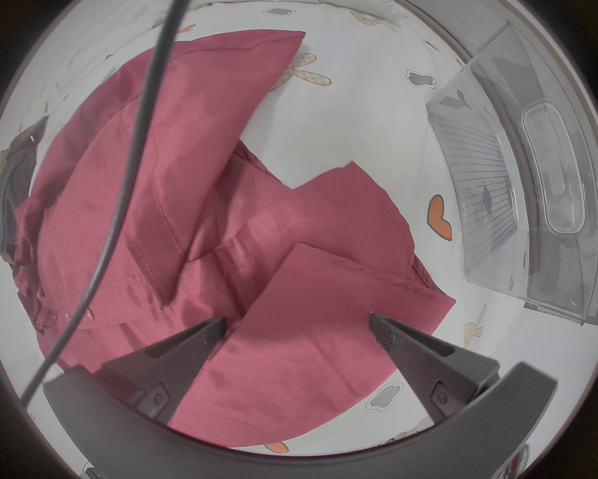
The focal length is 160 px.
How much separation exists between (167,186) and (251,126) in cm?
7.2

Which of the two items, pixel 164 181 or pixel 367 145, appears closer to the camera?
pixel 164 181

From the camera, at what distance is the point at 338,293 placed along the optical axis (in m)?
0.09

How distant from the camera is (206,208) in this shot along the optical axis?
82 mm

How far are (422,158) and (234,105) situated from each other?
15.7cm

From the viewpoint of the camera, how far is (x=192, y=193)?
7.4cm

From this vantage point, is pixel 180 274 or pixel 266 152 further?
pixel 266 152

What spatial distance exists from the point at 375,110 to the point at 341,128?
0.05 m

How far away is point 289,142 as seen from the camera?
0.338 ft

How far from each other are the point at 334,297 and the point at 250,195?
0.08 m

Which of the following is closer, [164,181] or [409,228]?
[164,181]

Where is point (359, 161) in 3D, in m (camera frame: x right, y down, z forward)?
(0.045, -0.058, 0.108)

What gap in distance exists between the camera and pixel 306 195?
0.307ft

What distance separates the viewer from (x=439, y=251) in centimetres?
11.8

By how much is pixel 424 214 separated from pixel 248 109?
0.503 ft

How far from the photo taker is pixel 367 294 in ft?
0.30

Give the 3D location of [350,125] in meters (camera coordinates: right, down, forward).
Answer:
(0.041, -0.090, 0.108)

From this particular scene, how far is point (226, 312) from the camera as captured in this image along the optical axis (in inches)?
3.39

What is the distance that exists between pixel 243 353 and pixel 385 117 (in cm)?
20.9

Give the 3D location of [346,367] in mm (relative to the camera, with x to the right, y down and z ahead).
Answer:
(31, 81, 84)

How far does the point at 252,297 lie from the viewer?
0.296ft
